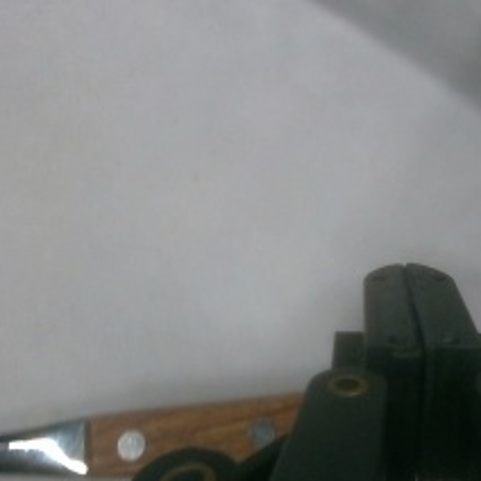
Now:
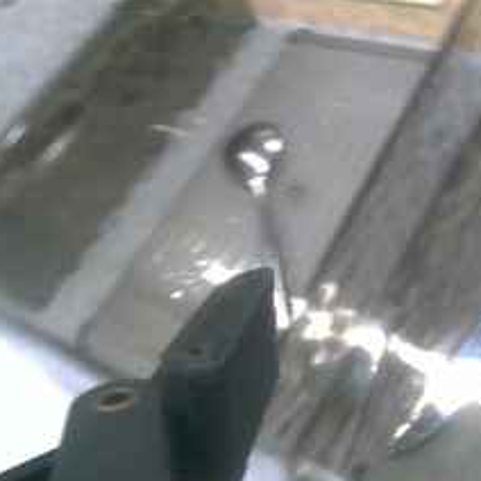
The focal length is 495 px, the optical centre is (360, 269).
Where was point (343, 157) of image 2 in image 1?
out of view
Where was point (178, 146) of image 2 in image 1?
out of view
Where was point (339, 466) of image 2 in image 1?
out of view
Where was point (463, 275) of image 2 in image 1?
out of view
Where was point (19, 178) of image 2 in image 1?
out of view
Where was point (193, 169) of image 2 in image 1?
out of view
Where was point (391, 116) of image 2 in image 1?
out of view
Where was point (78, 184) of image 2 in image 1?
out of view
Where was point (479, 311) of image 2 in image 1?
out of view
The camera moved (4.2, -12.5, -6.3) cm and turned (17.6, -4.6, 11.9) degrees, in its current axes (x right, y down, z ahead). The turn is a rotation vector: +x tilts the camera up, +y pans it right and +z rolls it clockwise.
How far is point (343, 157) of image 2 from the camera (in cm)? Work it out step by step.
In image 1: out of view, so can't triangulate
Estimated depth ≈ 29.0 cm
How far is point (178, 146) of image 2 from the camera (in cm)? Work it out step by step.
In image 1: out of view, so can't triangulate
Estimated depth ≈ 32.0 cm
